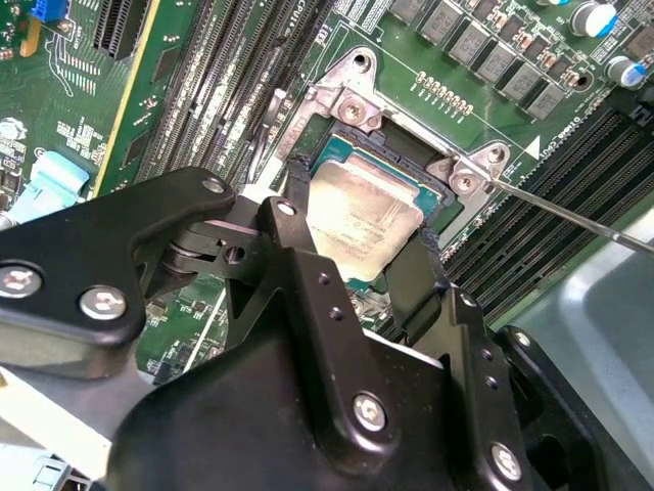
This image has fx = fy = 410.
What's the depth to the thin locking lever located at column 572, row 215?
107 mm
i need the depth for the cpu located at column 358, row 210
143 mm
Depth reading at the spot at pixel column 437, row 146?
132 mm
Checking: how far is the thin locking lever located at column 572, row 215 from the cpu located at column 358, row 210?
65 mm
